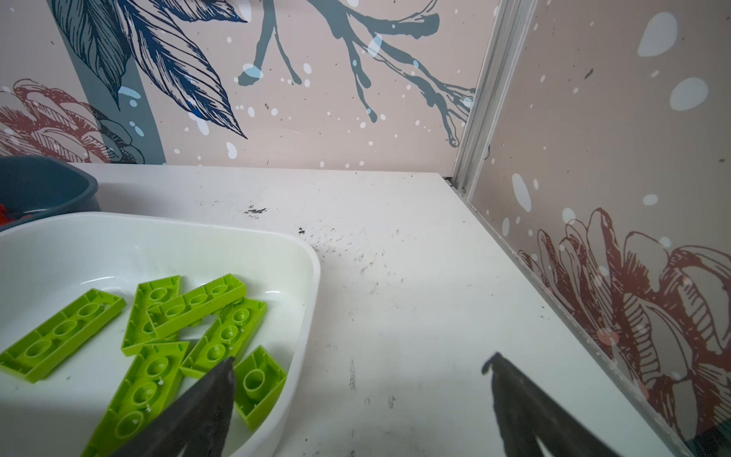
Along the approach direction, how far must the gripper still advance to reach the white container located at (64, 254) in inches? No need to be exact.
5 inches or so.

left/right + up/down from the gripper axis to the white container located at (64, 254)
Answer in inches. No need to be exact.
It's 10 inches left and 1 inch down.

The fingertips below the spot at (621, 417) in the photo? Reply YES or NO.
NO.

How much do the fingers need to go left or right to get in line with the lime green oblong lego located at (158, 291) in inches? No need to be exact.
7 inches left, roughly.

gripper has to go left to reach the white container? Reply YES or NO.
YES

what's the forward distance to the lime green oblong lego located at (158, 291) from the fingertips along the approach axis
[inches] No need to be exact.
5 inches forward.

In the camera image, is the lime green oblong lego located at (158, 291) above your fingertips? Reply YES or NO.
YES.

